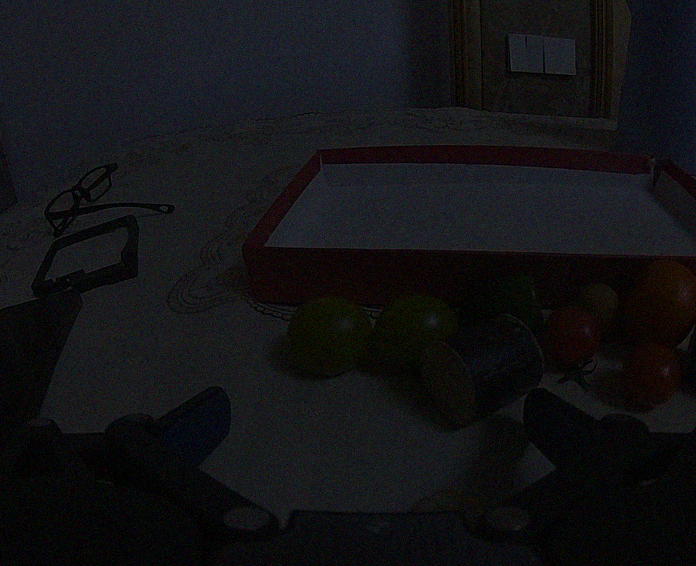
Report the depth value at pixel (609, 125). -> ~596 millimeters
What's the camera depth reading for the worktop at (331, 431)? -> ~163 millimeters
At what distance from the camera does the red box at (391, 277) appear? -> ~216 millimeters
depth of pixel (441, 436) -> ~155 millimeters
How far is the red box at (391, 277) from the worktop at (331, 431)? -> ~84 millimeters
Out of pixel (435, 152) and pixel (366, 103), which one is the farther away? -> Pixel (366, 103)
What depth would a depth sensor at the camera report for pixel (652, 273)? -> ~165 millimeters
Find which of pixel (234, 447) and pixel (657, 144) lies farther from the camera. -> Pixel (657, 144)
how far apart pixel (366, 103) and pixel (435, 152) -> ~699 millimeters
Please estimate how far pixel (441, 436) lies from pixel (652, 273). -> ~119 millimeters
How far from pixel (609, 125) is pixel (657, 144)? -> ~224 millimeters
